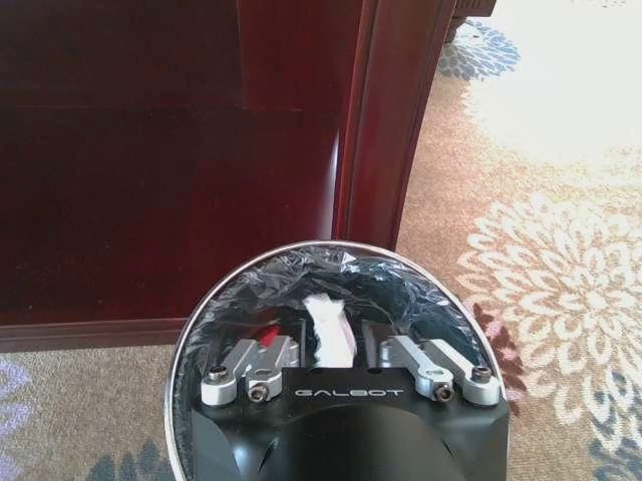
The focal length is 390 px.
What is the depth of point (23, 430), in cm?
47.4
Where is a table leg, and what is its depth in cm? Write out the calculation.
Position in the image: (386, 120)
Endpoints: (345, 109), (421, 124)
Size in pixels = √((421 − 345)² + (124 − 109)²) = 77 px
True size ≈ 7.0 cm
Depth = focal length × true size ÷ size in pixels = 390 × 7.0 ÷ 77 = 35.5 cm
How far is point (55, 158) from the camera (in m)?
0.65
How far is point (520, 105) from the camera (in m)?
1.00
